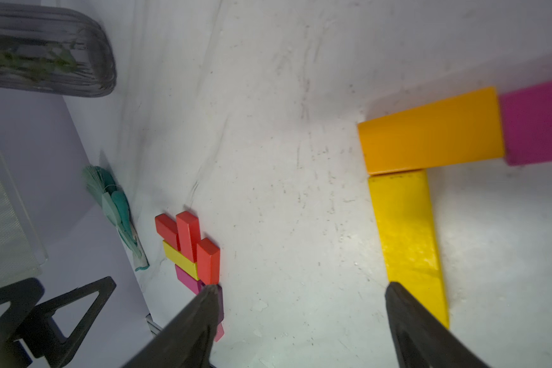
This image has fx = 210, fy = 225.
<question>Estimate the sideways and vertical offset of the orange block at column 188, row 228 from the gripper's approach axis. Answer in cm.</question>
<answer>14.5 left, then 9.4 down</answer>
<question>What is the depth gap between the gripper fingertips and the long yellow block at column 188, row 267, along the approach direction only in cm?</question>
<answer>15.5</answer>
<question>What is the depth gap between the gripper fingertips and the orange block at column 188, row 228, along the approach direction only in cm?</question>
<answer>15.3</answer>
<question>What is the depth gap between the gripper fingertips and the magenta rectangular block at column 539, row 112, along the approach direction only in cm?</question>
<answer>2.2</answer>
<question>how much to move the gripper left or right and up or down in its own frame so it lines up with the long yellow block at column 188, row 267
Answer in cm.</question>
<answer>16.2 left, then 16.1 down</answer>
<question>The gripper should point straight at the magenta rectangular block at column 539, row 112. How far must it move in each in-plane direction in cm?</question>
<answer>9.2 right, then 7.1 up</answer>
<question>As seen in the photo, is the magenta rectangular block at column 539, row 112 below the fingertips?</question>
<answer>no</answer>
